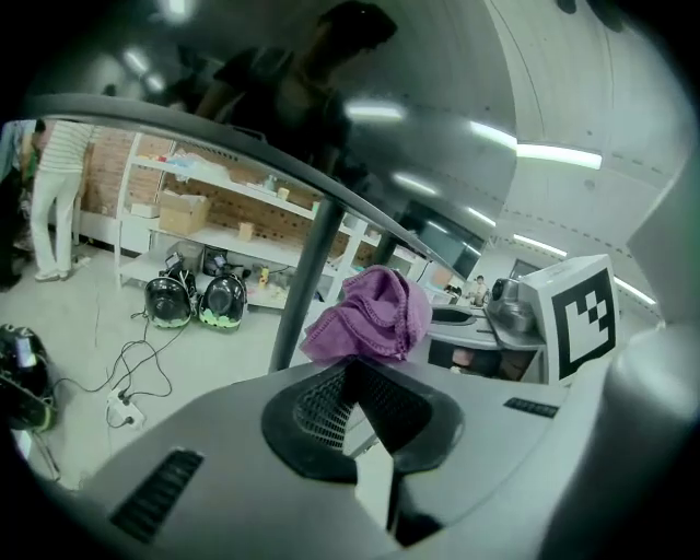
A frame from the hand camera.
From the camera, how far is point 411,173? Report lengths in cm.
~20.0 cm
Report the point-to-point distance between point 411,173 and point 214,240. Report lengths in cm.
~134.2 cm
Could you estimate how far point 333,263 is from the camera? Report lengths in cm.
~173.2 cm
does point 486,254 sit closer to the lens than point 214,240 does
No
